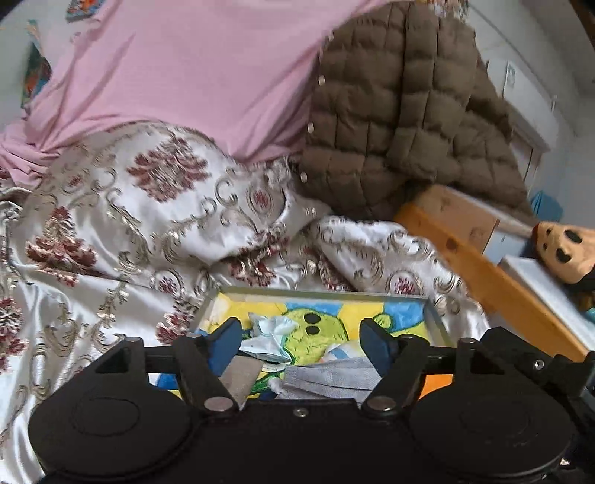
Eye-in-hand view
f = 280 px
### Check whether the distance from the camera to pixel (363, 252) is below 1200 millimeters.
yes

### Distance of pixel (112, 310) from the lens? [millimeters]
357 millimeters

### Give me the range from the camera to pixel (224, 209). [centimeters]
50.2 centimeters

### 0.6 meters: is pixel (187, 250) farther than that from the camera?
no

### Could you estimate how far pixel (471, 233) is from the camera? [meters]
0.462 meters

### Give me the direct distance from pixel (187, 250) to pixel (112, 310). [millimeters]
163 millimeters

